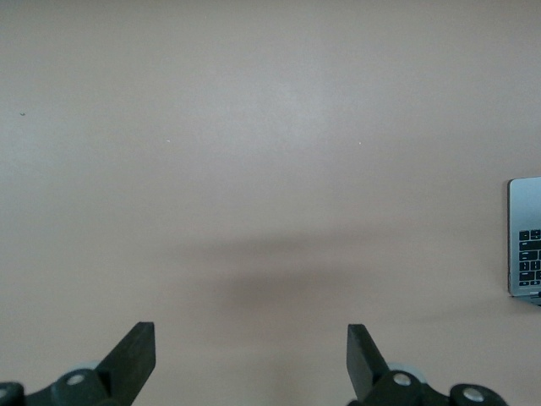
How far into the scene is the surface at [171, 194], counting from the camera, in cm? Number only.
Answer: 57.6
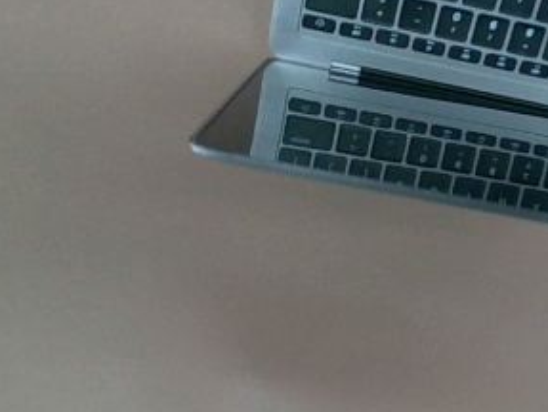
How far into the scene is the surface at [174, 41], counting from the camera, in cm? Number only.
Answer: 39.5
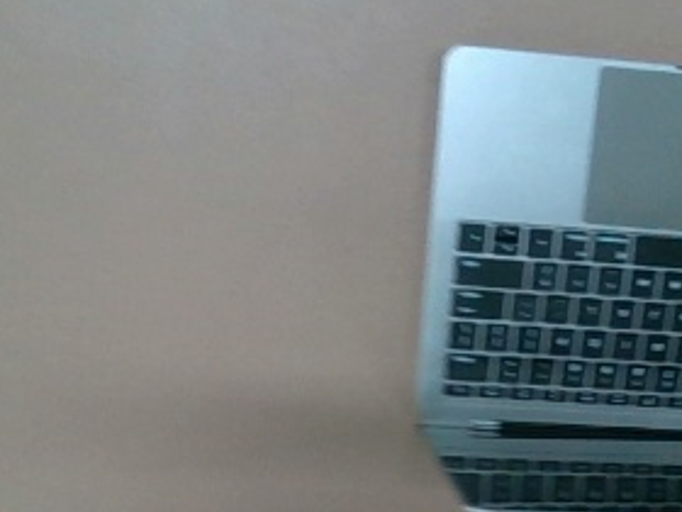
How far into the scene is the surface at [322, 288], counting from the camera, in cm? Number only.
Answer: 53.4
